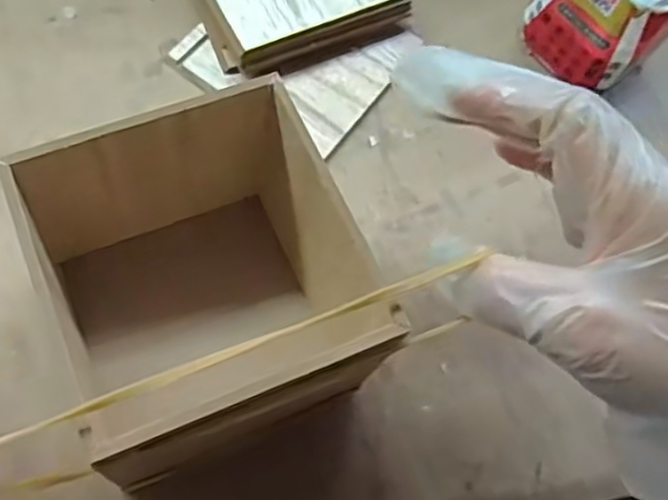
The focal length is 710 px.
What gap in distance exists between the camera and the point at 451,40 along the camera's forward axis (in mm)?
416

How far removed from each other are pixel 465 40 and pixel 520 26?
1.38 inches

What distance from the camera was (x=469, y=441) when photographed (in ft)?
1.104

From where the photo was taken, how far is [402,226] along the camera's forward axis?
0.373 metres

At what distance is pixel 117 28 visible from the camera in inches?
15.49

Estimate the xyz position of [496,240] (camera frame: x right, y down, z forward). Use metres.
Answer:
(0.083, -0.006, 0.378)

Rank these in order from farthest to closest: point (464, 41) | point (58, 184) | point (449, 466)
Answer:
point (464, 41), point (449, 466), point (58, 184)

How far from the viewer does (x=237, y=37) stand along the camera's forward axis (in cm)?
37.0

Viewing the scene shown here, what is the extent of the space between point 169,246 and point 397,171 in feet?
0.423

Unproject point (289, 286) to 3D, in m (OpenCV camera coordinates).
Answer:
(-0.022, 0.017, 0.344)

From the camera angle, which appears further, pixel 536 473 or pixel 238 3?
pixel 238 3

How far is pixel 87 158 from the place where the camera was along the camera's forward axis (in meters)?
0.258

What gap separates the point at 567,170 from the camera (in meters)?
0.238

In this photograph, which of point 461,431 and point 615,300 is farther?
point 461,431

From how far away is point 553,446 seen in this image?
0.345 m

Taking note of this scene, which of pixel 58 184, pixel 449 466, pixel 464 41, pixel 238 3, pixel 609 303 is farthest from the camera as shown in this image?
pixel 464 41

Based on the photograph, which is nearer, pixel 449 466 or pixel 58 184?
pixel 58 184

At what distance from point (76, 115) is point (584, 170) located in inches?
10.35

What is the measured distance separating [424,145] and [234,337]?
153 mm

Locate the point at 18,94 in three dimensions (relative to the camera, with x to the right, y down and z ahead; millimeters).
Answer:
(-173, -85, 367)

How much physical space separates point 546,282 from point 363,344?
0.062 metres

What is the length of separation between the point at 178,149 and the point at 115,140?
0.102 feet

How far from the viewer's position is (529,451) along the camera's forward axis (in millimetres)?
343
